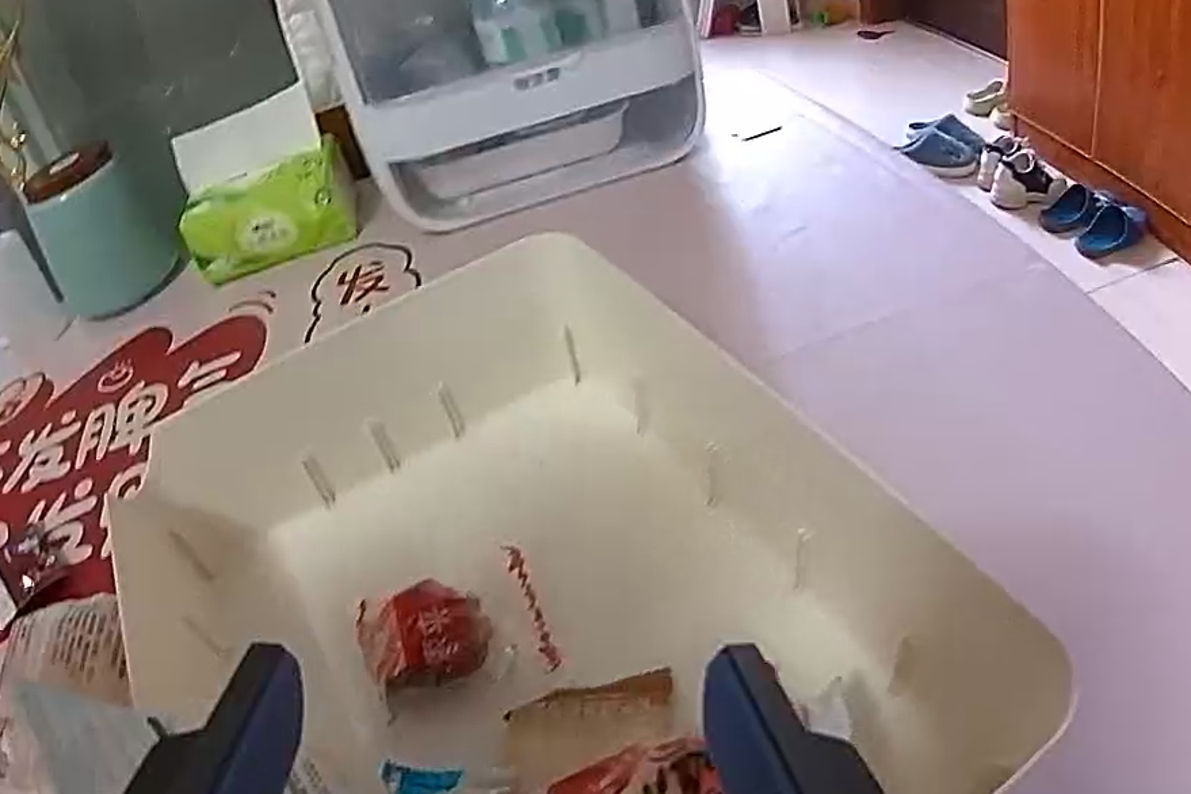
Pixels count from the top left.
depth check: moving the red packet @ (426,629) to the white bin @ (974,595), does it go closer to the camera or farther from it?
=> closer
Would the red packet @ (426,629) turn out too wide for fingers spreading to 100 mm? Return a boolean.
=> false
Which way, left or right, should the white bin @ (974,595) be dragged across the image to reach the red packet @ (426,629)?
=> left
one word, left or right: which side of the brown packet @ (595,703) is the white bin @ (974,595) on in the picture?
=> right
